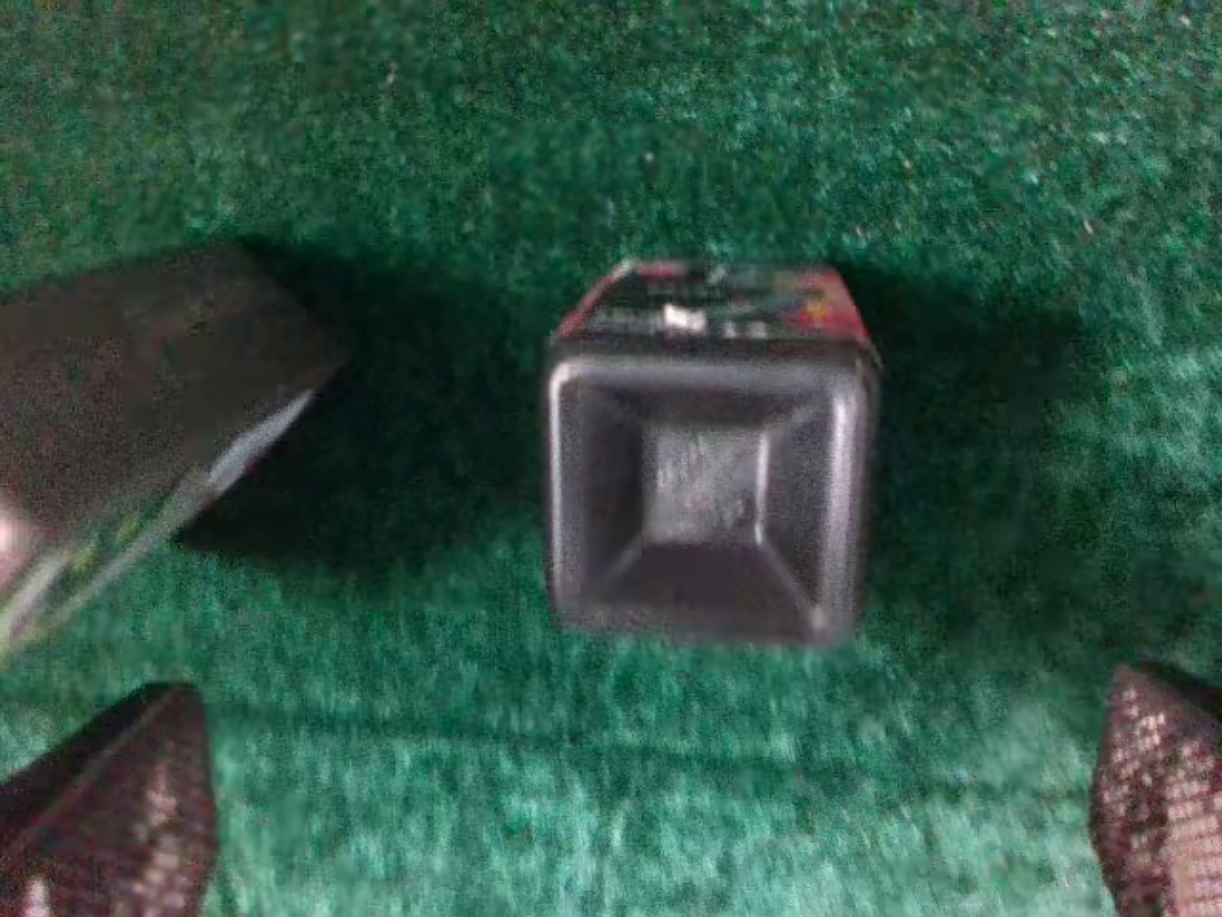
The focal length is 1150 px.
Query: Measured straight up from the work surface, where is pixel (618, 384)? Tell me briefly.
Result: Its height is 0.077m.
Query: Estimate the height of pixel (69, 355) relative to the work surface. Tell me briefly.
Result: It's 0.069m up.
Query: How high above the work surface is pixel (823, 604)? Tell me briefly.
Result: It's 0.075m up.
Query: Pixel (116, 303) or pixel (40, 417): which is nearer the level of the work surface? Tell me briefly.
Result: Pixel (116, 303) is lower.
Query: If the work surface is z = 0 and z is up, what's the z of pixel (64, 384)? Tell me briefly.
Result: Its height is 0.075m.
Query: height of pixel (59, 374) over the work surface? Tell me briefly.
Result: Its height is 0.074m.
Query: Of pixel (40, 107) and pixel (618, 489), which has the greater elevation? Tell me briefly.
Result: Pixel (618, 489) is higher.
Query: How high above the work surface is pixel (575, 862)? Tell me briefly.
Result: It's 0.000m up.
